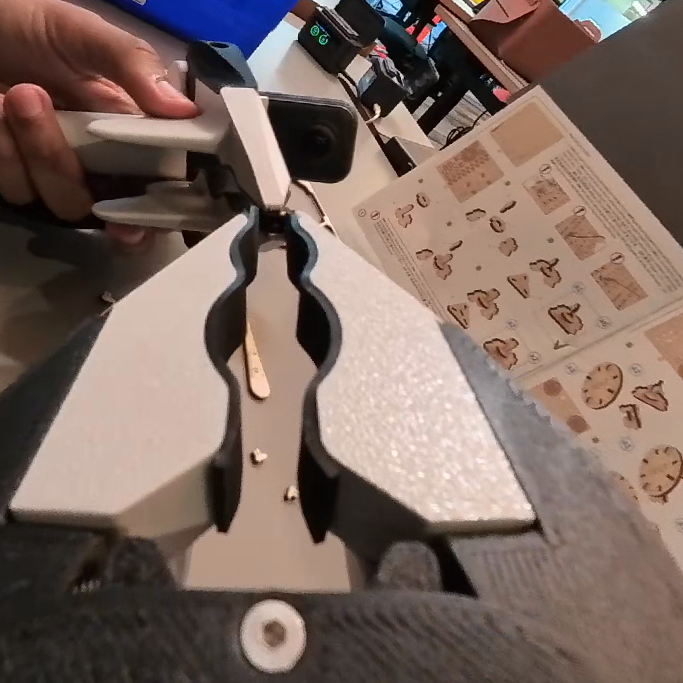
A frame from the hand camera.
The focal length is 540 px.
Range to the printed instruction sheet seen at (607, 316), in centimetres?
I'd estimate 37.9 centimetres.

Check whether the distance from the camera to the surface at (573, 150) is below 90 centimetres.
Yes.

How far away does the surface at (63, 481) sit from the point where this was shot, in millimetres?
Estimated at 67 millimetres.

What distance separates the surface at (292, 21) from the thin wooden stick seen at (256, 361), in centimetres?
It comes to 66.6 centimetres.

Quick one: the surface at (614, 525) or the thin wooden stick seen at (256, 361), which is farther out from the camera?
The thin wooden stick seen at (256, 361) is further.

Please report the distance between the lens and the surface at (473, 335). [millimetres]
406 millimetres, roughly.

